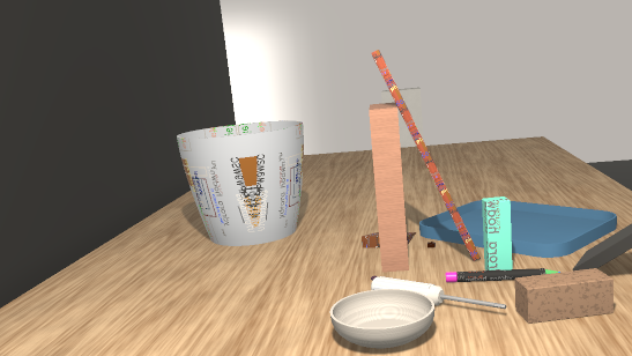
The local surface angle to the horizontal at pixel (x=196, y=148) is 87 degrees.
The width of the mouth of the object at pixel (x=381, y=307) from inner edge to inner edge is 8.5 cm.
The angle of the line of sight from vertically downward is 80 degrees.
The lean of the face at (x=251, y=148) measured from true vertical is 4 degrees.
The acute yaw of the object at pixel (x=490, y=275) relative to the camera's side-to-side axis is 10 degrees.
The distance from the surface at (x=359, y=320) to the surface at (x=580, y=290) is 19.2 cm.
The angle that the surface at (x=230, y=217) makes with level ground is 77 degrees.
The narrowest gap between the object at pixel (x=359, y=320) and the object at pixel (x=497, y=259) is 13.1 cm.
